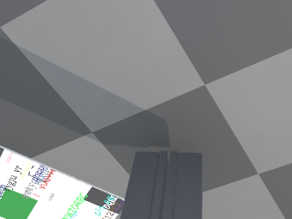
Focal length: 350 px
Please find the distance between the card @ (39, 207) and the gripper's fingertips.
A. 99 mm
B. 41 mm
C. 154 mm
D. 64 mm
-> D
